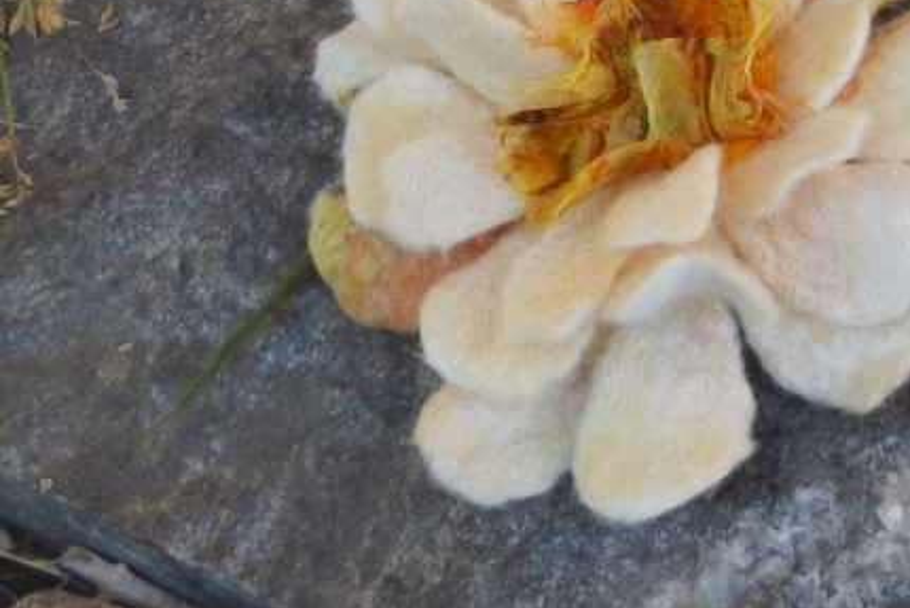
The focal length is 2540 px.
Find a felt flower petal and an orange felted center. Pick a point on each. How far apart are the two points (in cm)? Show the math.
Felt flower petal: pixel (663, 414), depth ~ 45.6 cm
Orange felted center: pixel (650, 66), depth ~ 45.8 cm
Offset across the image ~ 6.2 cm
Depth offset = 45.8 - 45.6 = 0.2 cm
Distance = sqrt(offset across the image**2 + depth offset**2) = sqrt(6.2**2 + 0.2**2) = 6.2 cm
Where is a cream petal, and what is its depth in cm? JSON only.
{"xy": [849, 242], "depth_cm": 45.2}
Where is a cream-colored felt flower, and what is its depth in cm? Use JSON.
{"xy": [669, 151], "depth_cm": 46.4}
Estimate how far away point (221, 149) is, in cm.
53.4
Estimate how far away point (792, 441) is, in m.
0.483
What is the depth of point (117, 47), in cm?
55.8
